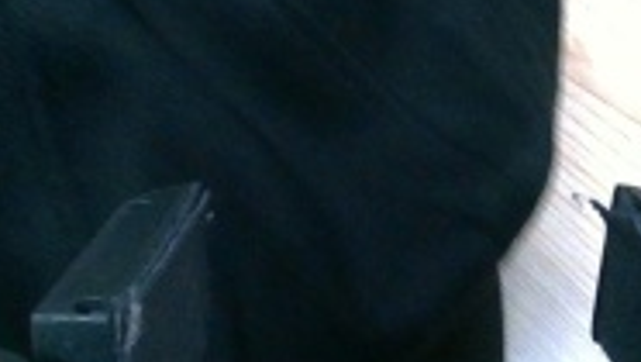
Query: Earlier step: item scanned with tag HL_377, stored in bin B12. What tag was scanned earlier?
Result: The tag scanned earlier was HL_377.
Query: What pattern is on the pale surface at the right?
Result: Fine streaks, like wood grain.
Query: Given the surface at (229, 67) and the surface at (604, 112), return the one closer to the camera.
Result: surface at (229, 67)
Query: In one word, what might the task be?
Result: Folding
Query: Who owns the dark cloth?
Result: Can't tell from the photo.
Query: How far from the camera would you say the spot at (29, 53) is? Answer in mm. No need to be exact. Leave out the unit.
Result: 203
